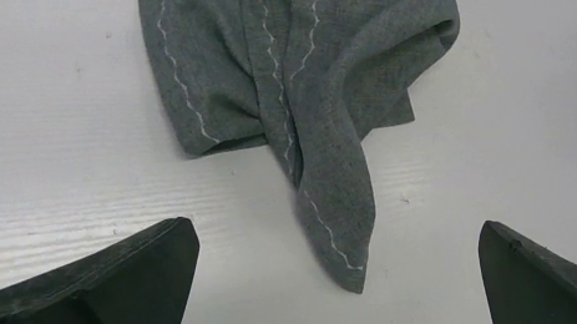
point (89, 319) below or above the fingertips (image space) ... Below
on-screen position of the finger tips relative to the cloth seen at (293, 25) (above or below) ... Below
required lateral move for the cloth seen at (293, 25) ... Left
